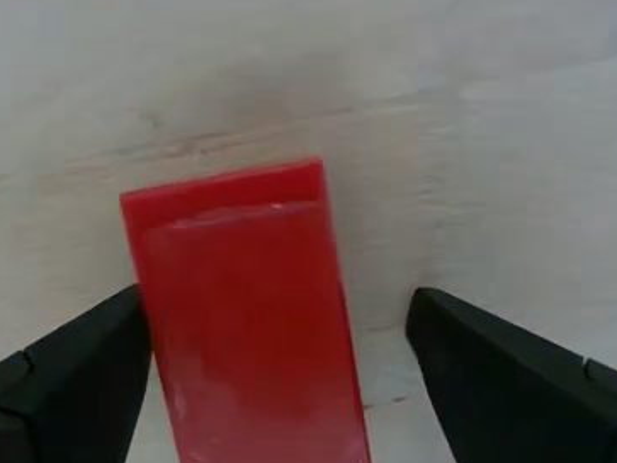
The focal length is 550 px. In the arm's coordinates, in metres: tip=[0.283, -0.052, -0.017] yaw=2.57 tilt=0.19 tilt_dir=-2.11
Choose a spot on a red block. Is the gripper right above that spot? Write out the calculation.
Red block: pixel (249, 329)
Where the gripper would land: (283, 309)
Error right in the picture ≈ -0.007 m
Error up in the picture ≈ 0.006 m (measured in the arm's xy plane; from this camera angle, the point appears below the landing spot)
Picture right, in the arm's axes = (cos(yaw), sin(yaw)) = (cos(2.57), sin(2.57)) = (-0.841, 0.541)
Picture up, in the arm's axes = (-sin(yaw), cos(yaw)) = (-0.541, -0.841)
Move = error right * picture right + error up * picture up = -0.007 * (-0.841, 0.541) + 0.006 * (-0.541, -0.841) = (0.003, -0.009) m
Goal = tip + move = (0.283, -0.052) + (0.003, -0.009) = (0.286, -0.061) m
Length of the move = sqrt(0.003^2 + (-0.009)^2) = 0.009 m
Lined up (within 0.02 m)? 0.009 < 0.02, so yes
